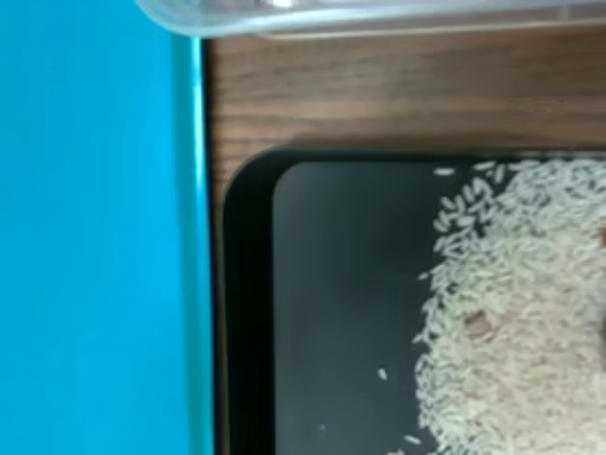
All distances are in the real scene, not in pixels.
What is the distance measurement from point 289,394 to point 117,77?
148 millimetres

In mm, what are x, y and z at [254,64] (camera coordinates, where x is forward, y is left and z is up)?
(274, 19, 62)

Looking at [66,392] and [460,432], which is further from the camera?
[66,392]

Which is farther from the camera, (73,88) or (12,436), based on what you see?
(12,436)

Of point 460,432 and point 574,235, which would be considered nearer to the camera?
point 574,235

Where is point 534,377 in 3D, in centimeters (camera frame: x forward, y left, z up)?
(27.6, -8.6, -5.7)

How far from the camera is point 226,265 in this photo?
26.8 cm

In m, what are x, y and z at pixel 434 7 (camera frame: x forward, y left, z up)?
(0.255, -0.044, 0.076)

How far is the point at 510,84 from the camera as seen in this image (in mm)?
261

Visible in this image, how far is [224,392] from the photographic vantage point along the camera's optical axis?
0.301 meters

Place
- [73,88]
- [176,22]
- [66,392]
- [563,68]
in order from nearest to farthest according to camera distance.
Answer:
[176,22]
[563,68]
[73,88]
[66,392]

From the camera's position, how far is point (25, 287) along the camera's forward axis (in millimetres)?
307

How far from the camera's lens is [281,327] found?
290mm

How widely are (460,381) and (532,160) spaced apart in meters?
0.088

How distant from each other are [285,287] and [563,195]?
107 millimetres

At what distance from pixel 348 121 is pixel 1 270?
0.168m

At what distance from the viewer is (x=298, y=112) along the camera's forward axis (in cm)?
27.5

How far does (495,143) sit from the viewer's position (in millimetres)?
266

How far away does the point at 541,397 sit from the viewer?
277 mm

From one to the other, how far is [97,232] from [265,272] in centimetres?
7.5

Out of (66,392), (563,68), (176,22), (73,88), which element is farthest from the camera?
(66,392)

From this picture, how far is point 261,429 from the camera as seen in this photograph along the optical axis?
0.966 ft

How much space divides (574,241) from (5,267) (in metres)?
0.234
